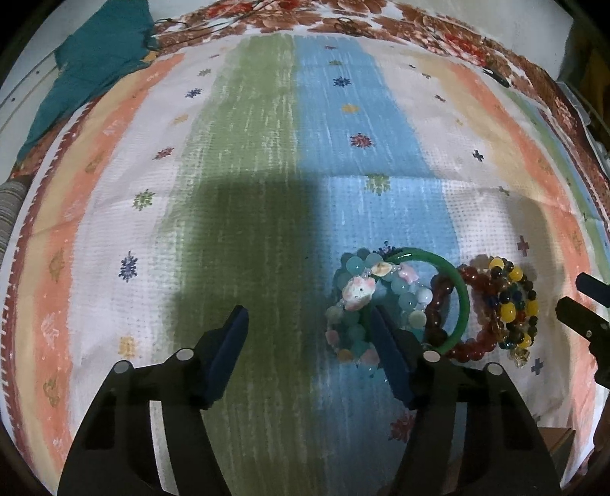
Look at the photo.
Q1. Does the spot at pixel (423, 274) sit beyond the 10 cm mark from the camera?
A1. Yes.

